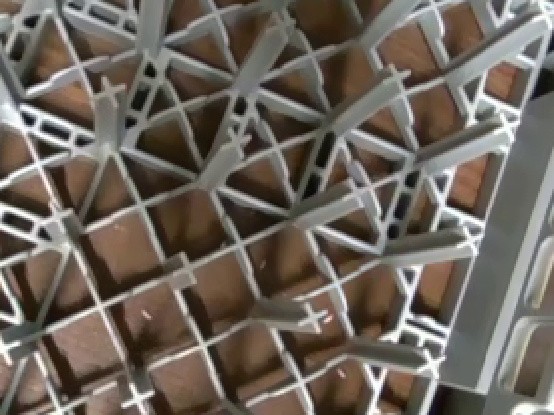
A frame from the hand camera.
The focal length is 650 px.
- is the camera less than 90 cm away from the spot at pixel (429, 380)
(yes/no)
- yes
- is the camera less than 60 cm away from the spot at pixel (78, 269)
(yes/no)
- yes
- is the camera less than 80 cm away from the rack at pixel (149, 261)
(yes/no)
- yes
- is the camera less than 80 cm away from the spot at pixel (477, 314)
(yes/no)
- yes
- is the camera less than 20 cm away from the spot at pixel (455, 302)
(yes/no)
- no
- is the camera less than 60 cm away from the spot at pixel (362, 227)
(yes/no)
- yes
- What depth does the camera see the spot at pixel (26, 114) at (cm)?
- 31.7 cm
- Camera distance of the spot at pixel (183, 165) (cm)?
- 34.0 cm
